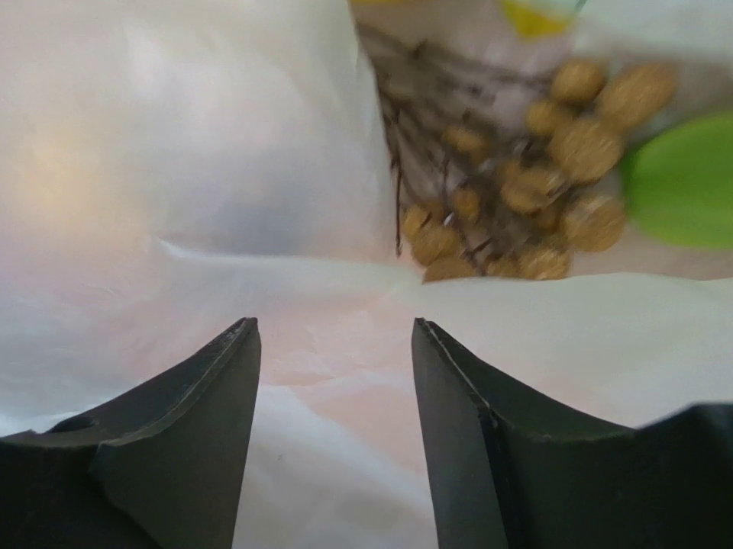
Question: The point at (598, 462) further away than the point at (33, 56)?
Answer: no

Question: The point at (655, 194) further away than the point at (631, 373)?
Answer: no

Question: The point at (560, 28) further away than the point at (348, 390)?
Answer: no

Question: Compute the depth of the point at (173, 56) in camera coordinates. Answer in centimetres. Number only.
Answer: 25.4

Question: Please determine how far apart the point at (631, 373) and the point at (348, 390) are. Answer in centimetres. Number only.
Answer: 15.5

Question: Compute the norm of the vector from the point at (655, 194) to the point at (598, 462). Answer in centimetres. Number only.
Answer: 19.4

